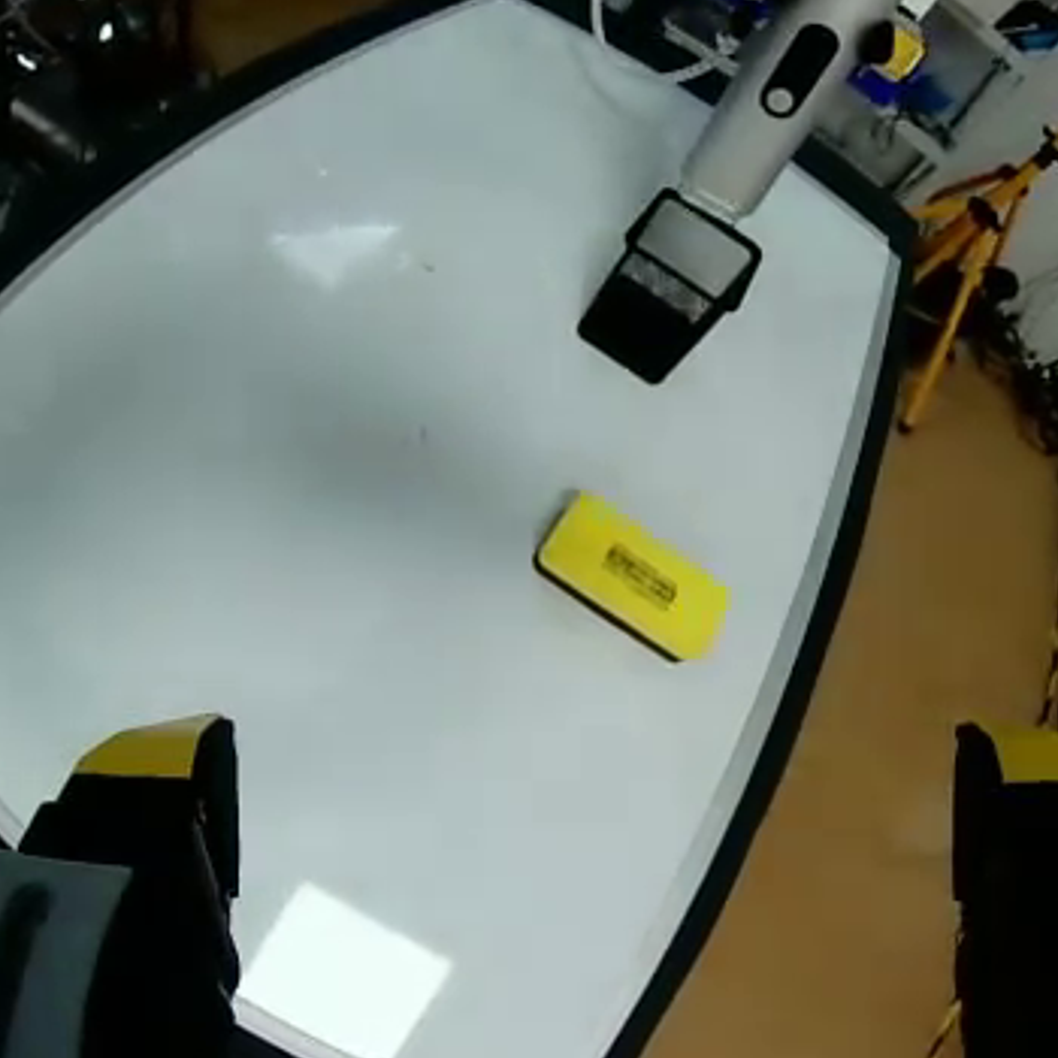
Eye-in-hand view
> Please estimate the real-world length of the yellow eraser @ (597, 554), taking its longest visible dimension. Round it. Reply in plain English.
The estimated length of the yellow eraser @ (597, 554) is 11 cm.
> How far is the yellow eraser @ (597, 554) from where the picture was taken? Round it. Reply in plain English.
The range from the camera to the yellow eraser @ (597, 554) is 35 cm.
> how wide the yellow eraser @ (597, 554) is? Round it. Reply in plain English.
For the yellow eraser @ (597, 554), the width is 5 cm.
